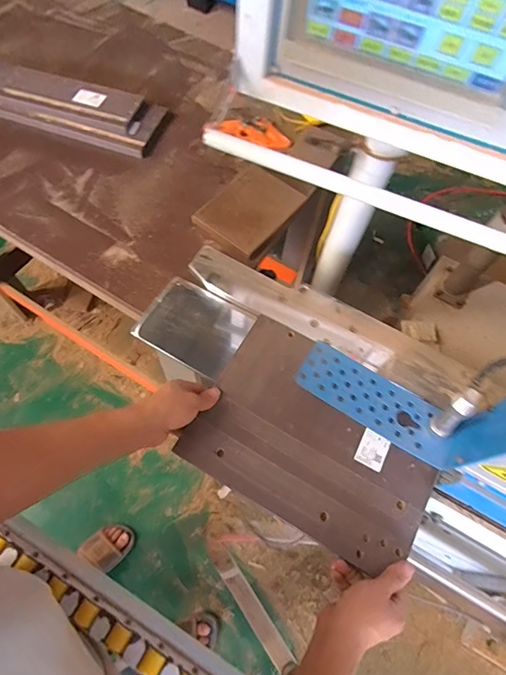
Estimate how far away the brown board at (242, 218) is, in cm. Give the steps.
Edge pixels: (217, 241), (281, 179)
Actual span ≈ 17.6 cm
Span in pixels = √((281 − 217)² + (241 − 179)²) = 89 px
Focal length ≈ 410 px
Depth = focal length × actual span ÷ span in pixels = 410 × 17.6 ÷ 89 = 81.1 cm
